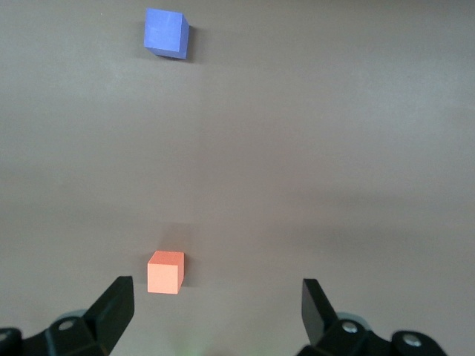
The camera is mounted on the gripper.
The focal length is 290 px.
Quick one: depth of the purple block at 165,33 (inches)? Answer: 18.5 inches.
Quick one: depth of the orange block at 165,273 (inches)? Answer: 22.0 inches.
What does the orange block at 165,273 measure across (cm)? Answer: 7.5 centimeters.
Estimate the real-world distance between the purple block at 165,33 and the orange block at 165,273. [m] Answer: 0.434 meters.
